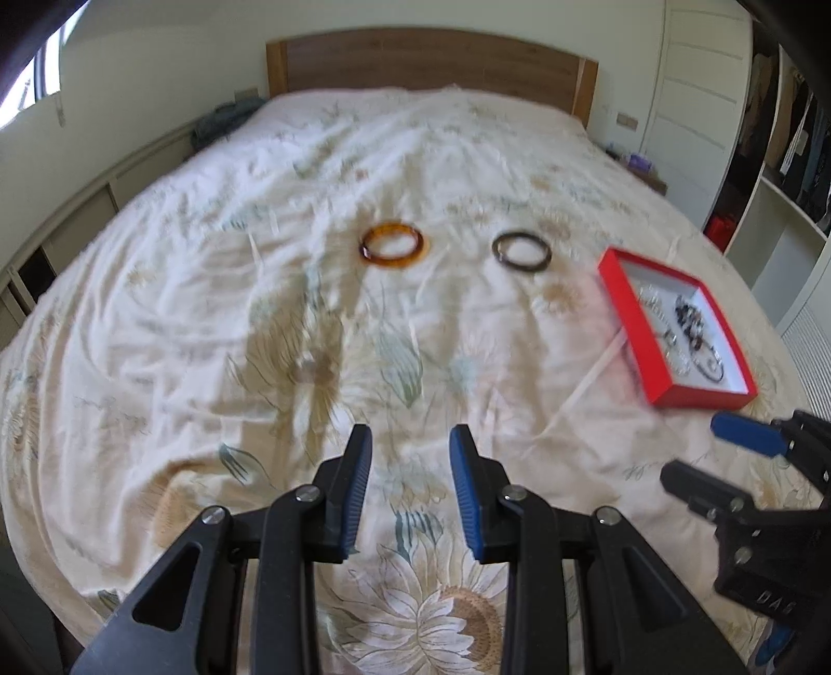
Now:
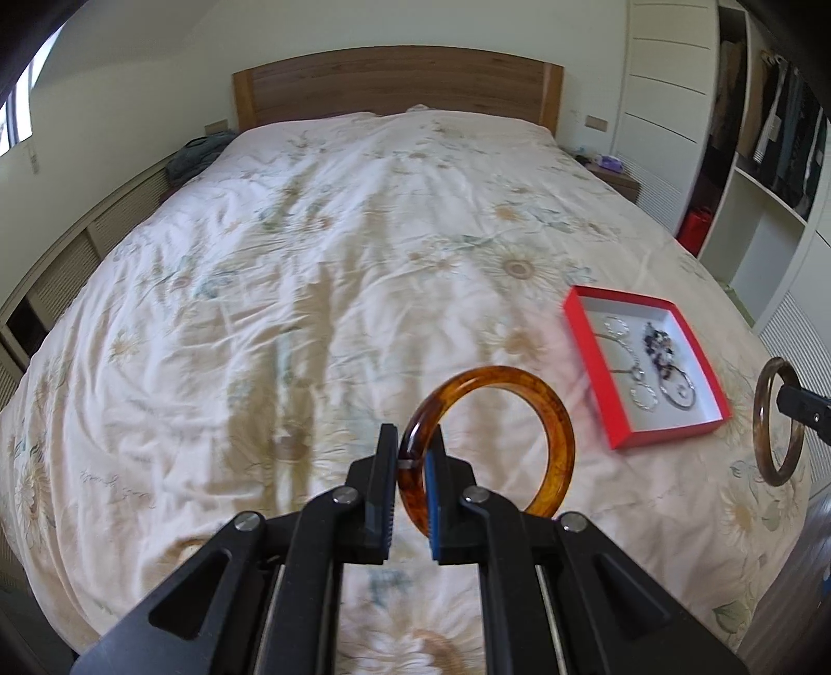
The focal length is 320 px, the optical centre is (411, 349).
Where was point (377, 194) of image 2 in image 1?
[413, 154]
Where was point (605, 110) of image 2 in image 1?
[637, 109]
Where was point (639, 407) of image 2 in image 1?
[674, 370]
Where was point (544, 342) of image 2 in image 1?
[581, 296]
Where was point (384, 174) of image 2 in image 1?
[420, 140]
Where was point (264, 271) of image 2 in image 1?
[296, 209]
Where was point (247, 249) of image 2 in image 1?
[279, 191]
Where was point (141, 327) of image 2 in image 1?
[160, 258]
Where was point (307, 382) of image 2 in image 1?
[337, 310]
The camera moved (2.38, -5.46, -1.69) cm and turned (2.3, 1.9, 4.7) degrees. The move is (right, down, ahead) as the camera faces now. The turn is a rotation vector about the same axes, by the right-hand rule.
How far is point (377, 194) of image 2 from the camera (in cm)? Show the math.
Same point in image 1: (413, 154)
Lens distortion: too large to triangulate
Depth by eye ≈ 59.5 cm
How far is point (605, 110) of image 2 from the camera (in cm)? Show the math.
Same point in image 1: (637, 109)
Lens distortion: too large to triangulate
Depth by eye ≈ 133.2 cm
